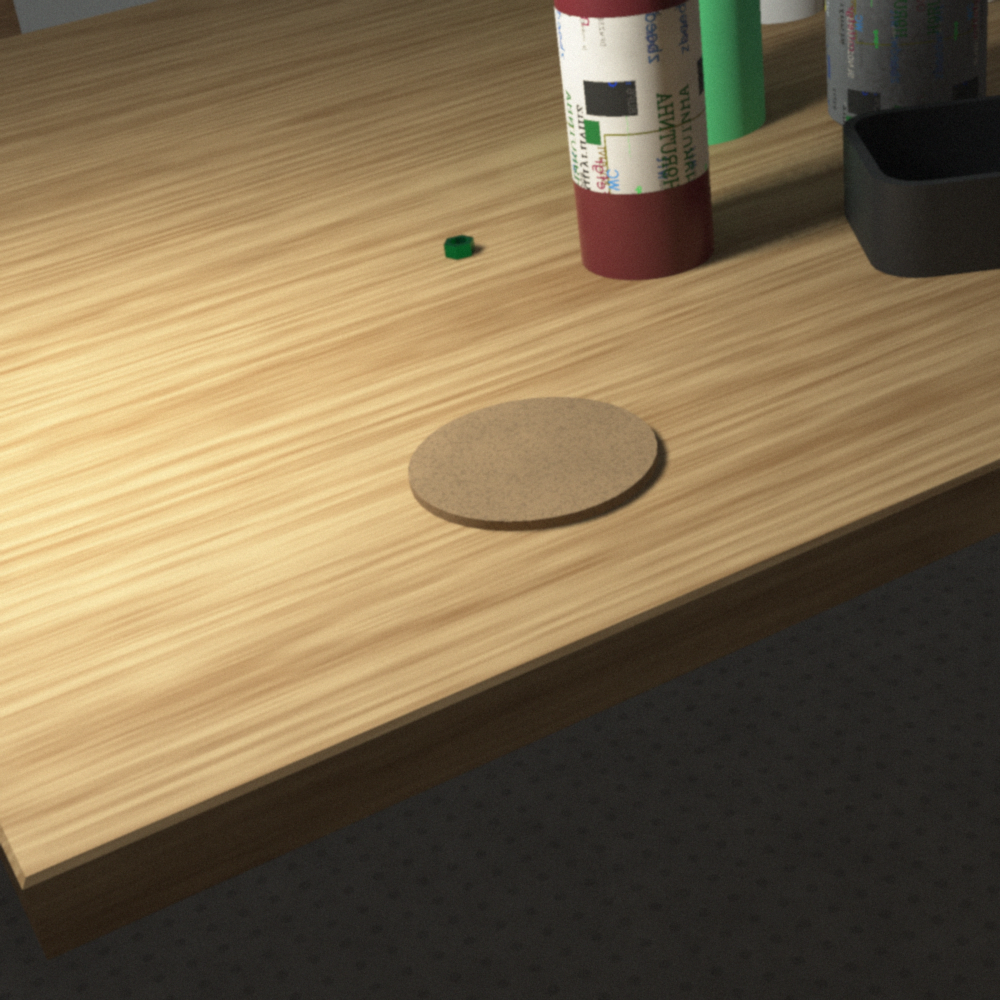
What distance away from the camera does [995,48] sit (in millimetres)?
970

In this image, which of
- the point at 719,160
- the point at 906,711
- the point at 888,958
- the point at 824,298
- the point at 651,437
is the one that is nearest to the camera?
the point at 651,437

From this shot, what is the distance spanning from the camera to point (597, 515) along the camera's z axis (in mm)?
589

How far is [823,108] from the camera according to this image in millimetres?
919

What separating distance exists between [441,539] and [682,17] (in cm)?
25.8

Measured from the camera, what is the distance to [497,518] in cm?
58.7

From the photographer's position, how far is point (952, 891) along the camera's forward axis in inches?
67.79

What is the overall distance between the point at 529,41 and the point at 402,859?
102.9 centimetres

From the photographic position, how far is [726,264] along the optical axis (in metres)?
0.758

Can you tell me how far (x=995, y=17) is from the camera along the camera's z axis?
40.18 inches

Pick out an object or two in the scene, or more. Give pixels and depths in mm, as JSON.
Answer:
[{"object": "coaster", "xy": [533, 464], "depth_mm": 616}]

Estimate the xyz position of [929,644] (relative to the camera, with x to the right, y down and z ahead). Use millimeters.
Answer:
(515, 173, 2075)

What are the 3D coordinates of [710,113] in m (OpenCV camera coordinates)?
(0.107, -0.197, 0.883)

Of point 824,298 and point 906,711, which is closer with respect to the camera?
point 824,298

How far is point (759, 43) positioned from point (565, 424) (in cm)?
34.1

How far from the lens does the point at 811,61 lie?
99.1 centimetres

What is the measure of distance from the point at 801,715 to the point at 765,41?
1104 mm

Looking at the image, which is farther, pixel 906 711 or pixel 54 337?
pixel 906 711
